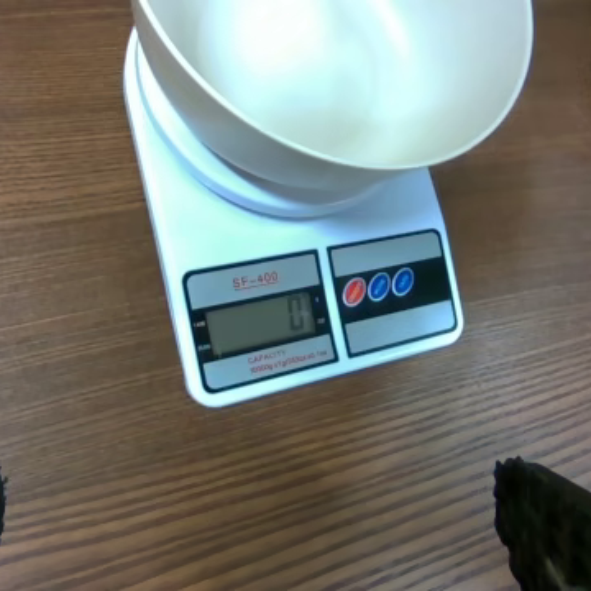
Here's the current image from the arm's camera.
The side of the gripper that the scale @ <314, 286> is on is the right.
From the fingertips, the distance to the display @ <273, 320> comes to 16 centimetres.
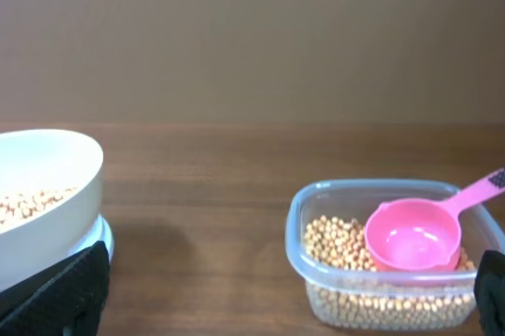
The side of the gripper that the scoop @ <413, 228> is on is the right.
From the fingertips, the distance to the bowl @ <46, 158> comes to 37 centimetres.
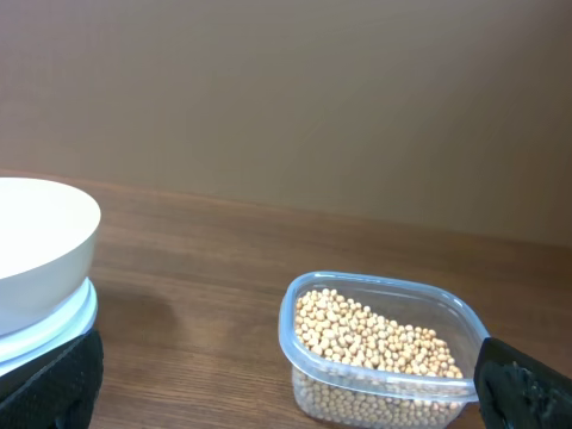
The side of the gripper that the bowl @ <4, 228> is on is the left.
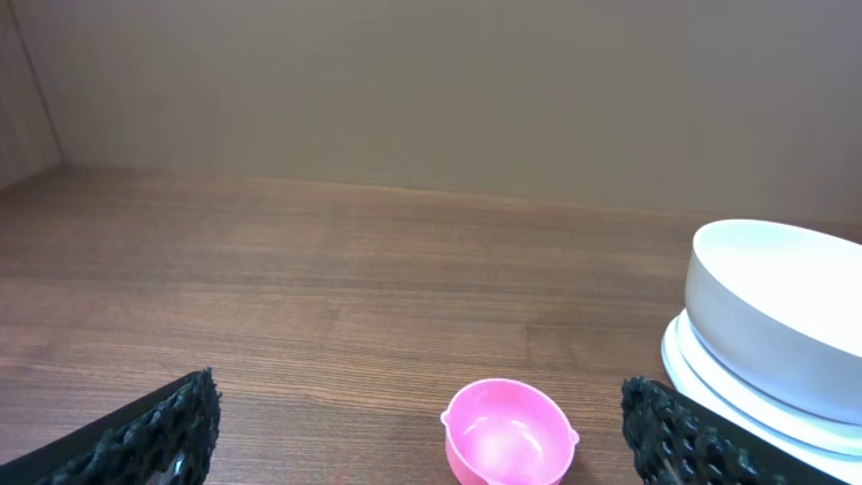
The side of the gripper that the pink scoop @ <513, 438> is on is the right.
